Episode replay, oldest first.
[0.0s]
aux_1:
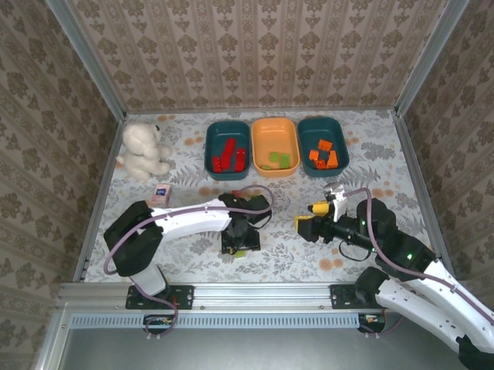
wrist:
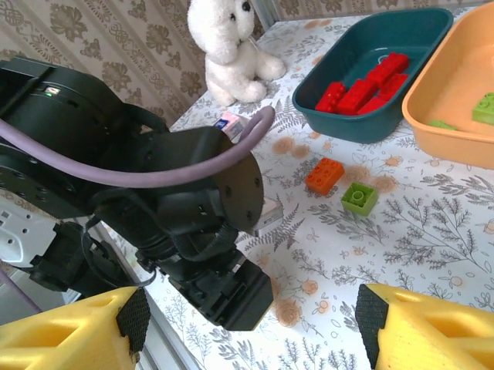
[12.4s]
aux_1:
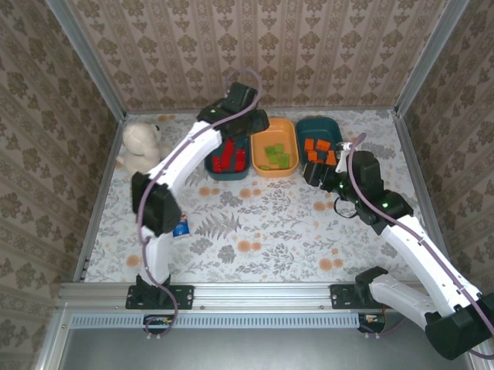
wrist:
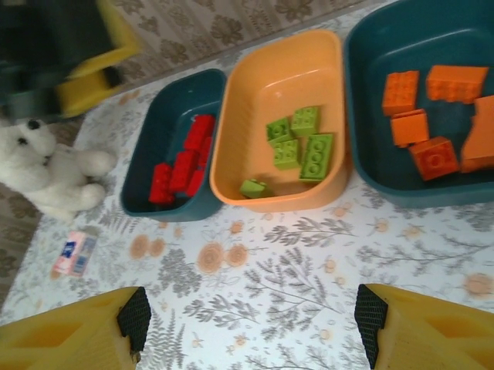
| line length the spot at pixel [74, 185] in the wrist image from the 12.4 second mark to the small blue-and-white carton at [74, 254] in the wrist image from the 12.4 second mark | 5.3 inches |
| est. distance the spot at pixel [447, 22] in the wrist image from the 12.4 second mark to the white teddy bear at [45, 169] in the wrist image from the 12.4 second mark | 24.5 inches |
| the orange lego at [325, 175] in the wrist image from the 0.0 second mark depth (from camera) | 16.1 inches |
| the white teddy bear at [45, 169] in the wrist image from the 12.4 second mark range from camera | 20.0 inches |
